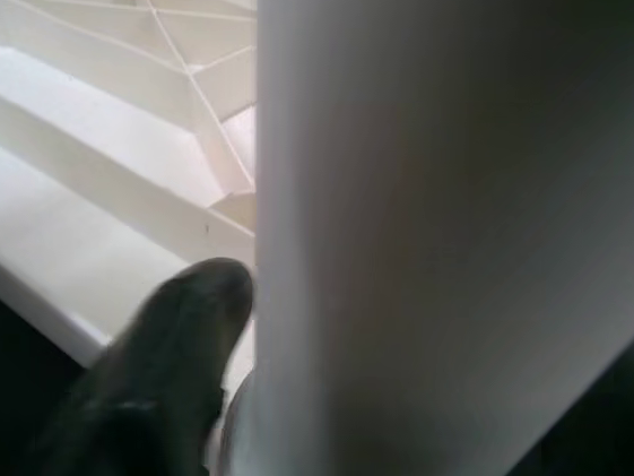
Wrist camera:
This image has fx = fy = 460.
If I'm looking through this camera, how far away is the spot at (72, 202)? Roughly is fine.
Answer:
18 cm
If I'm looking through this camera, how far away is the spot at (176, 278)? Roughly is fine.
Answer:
8 cm
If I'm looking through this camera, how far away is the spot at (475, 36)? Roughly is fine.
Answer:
4 cm
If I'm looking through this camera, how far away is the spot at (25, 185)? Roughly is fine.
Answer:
18 cm
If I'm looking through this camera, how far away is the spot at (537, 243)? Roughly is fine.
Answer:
5 cm
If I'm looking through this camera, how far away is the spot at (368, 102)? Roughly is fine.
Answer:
5 cm
